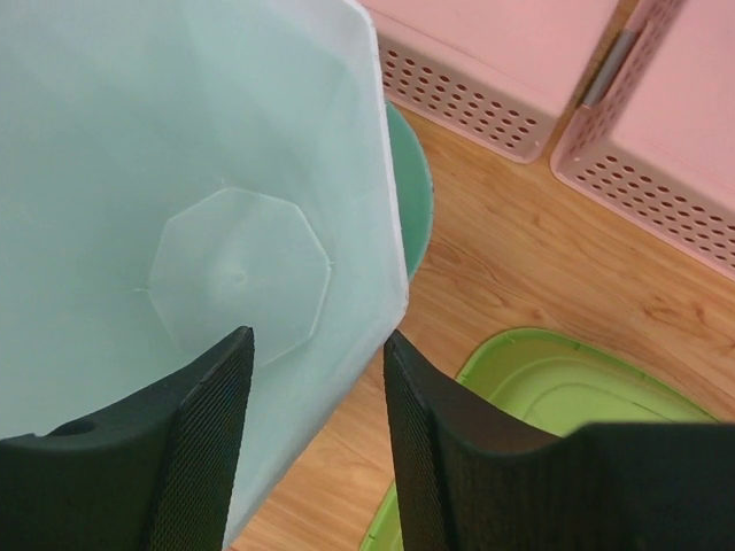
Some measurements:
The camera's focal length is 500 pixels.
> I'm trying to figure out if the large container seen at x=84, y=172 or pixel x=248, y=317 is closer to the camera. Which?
The large container seen at x=84, y=172 is nearer the lens.
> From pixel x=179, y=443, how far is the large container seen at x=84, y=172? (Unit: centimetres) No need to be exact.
Around 19 cm.
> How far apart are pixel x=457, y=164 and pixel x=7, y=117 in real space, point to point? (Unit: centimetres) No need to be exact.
About 34 cm.
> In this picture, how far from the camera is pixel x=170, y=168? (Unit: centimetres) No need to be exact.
26 cm from the camera.
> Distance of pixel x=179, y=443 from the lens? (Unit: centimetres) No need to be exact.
Roughly 8 cm from the viewpoint.
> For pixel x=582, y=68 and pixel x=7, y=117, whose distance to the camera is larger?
It would be pixel x=582, y=68.
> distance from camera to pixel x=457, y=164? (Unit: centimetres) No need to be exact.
The camera is 44 cm from pixel x=457, y=164.
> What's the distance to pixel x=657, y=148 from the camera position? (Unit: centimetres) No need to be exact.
That's 36 cm.
